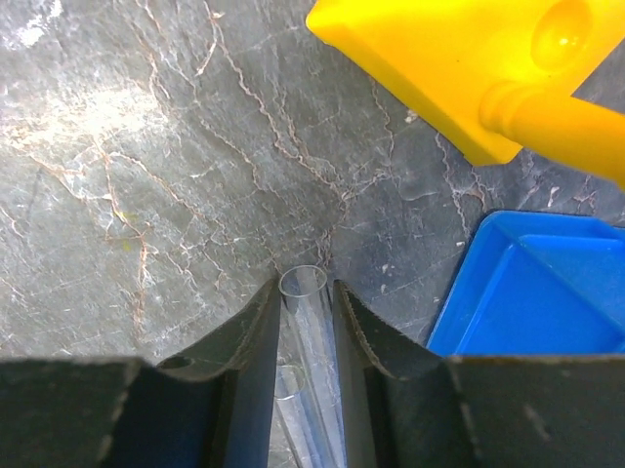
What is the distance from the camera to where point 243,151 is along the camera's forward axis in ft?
0.397

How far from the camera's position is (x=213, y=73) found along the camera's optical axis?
0.353 feet

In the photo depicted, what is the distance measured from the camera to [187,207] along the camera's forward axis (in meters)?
0.127

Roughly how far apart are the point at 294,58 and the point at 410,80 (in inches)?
1.32

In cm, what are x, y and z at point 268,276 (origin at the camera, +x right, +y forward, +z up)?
(-1.7, 14.9, -1.6)

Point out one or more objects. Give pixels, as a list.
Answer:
- thin clear rod (309, 322)

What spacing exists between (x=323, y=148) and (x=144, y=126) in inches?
2.17

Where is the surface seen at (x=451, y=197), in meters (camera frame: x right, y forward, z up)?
(0.054, 0.145, 0.014)

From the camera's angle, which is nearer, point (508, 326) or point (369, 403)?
point (369, 403)

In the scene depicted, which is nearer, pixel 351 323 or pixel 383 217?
pixel 351 323

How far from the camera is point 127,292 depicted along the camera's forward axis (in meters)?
0.140

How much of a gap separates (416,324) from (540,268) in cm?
6.8

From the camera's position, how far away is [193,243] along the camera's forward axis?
13.5cm

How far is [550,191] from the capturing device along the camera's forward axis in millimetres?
153

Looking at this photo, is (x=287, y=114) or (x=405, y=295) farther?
(x=405, y=295)

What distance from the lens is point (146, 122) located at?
0.365 ft

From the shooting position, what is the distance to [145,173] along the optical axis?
119 mm
